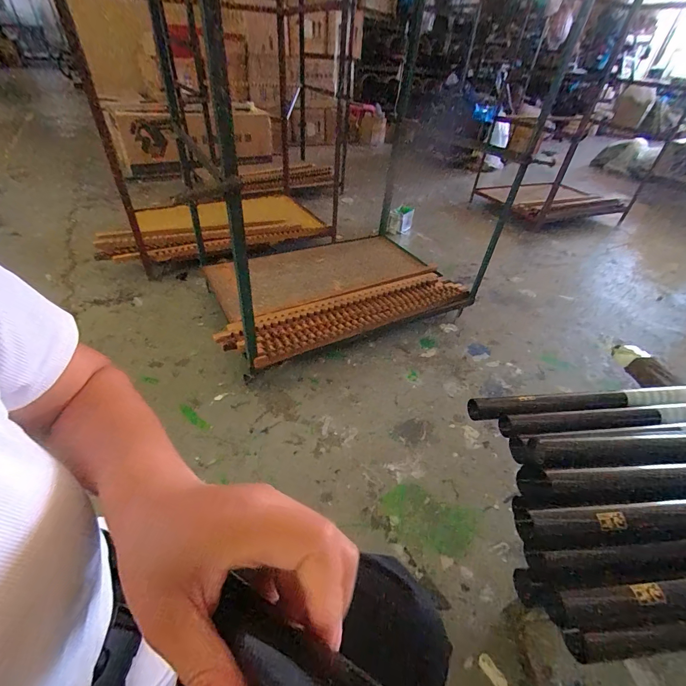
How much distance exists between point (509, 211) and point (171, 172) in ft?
7.033

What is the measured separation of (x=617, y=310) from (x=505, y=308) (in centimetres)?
50.0

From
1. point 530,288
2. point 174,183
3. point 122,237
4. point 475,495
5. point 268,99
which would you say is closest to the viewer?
point 475,495

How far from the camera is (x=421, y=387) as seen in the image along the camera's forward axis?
113.4 centimetres

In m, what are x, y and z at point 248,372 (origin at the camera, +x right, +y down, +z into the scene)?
(-0.306, 0.094, 1.094)

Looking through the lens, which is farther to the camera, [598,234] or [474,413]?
[598,234]

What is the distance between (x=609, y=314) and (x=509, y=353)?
61.6 centimetres

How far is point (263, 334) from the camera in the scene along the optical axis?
1.077 m

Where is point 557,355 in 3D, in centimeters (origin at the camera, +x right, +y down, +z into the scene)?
(82.4, 4.6, 130.4)

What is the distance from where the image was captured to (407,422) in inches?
40.72

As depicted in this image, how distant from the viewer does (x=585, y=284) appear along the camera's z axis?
5.529ft

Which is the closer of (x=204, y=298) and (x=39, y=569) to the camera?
(x=39, y=569)

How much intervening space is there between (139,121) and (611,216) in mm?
3115

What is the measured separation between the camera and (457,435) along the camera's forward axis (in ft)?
3.336

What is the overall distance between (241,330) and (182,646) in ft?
3.301

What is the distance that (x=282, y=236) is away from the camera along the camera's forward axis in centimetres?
166.0

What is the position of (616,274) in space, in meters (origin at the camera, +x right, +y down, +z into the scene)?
(1.421, -0.359, 1.768)

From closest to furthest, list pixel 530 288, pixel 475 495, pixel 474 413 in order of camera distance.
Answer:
pixel 474 413 → pixel 475 495 → pixel 530 288

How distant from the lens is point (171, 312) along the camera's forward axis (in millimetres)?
1358

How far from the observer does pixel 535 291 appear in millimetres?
1629

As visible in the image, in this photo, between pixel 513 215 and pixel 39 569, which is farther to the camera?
pixel 513 215

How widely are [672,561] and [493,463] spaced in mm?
743

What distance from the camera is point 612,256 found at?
193.0cm
